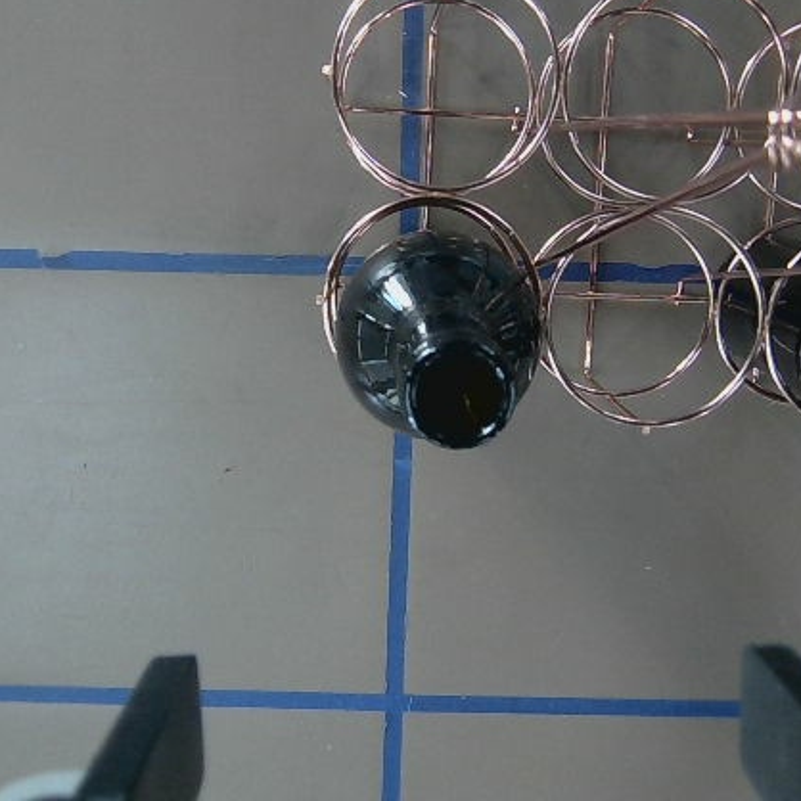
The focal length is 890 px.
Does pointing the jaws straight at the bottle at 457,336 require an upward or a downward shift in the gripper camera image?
up
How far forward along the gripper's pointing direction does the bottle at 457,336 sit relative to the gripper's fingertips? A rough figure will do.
~5cm
